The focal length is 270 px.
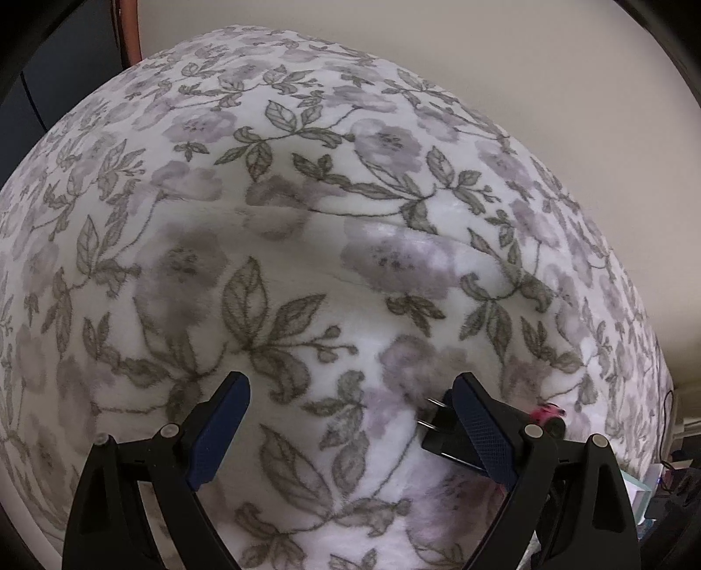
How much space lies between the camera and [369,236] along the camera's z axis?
0.15m

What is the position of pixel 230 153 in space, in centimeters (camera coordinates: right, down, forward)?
(-9.0, -11.2, 16.7)

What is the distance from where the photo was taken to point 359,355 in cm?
14.0

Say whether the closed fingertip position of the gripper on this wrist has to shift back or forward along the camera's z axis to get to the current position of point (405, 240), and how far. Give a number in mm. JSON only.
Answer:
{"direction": "forward", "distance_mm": 24}

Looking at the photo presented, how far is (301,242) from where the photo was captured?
14.8 centimetres

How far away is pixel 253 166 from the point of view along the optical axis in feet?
0.55

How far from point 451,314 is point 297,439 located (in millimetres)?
114

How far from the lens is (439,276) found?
163 millimetres

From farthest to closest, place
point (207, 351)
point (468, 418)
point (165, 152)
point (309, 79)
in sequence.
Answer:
point (309, 79)
point (165, 152)
point (207, 351)
point (468, 418)

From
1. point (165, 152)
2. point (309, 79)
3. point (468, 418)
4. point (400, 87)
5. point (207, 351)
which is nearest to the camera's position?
point (468, 418)

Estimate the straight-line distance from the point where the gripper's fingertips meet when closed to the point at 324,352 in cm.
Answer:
1.6

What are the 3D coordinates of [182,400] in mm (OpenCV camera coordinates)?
(-87, 51, 114)

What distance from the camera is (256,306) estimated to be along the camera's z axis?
136 millimetres

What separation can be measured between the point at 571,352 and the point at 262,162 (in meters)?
0.29

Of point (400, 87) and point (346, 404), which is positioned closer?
point (346, 404)

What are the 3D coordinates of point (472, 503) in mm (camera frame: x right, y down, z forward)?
(78, 128, 122)

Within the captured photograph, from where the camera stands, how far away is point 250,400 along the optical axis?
0.400 feet

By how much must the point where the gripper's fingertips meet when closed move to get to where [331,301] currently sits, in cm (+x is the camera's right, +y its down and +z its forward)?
(-0.9, -3.5, 1.5)

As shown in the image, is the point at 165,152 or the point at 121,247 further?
the point at 165,152

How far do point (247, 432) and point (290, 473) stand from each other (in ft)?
0.10

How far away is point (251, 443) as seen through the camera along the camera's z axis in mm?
115

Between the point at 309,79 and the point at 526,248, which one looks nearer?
the point at 526,248

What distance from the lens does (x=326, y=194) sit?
0.17 metres

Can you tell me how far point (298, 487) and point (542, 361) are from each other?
0.18 m

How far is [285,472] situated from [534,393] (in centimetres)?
17.1

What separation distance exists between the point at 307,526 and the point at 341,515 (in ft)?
0.06

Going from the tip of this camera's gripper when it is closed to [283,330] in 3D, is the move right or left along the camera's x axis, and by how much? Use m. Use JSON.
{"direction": "left", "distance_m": 0.034}
